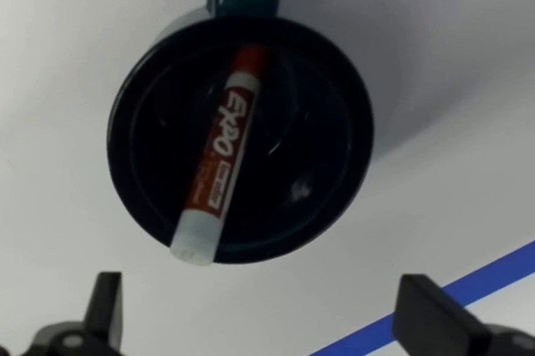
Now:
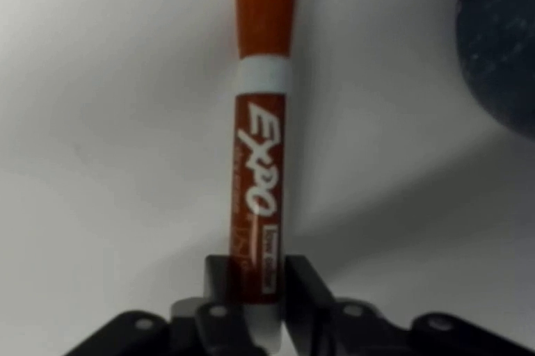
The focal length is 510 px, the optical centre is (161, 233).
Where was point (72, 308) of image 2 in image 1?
[20, 251]
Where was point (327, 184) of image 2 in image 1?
hidden
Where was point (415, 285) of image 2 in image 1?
hidden
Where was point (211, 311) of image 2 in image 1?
on the gripper
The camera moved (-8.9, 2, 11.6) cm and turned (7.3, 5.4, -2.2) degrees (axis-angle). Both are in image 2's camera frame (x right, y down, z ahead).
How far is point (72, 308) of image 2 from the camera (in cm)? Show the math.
Same point in image 1: (20, 251)
Lens distortion: small
Without the rotation = (20, 251) rotated by (-7.3, -5.4, 2.2) degrees = (-37, 312)
Parallax in x = -37 - 72 = -109 px
Pixels from centre = -37 - 161 = -198 px
Depth = (focal length * move right - pixels from centre * move ahead) / parallax = (510 * (-8.9) - (-198) * 11.6) / (-109) = (-4539 - (-2296.8)) / (-109) = -2242.2 / (-109) = 20.6 cm
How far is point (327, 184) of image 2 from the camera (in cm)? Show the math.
Same point in image 1: hidden, so can't triangulate
Depth ≈ 18.9 cm
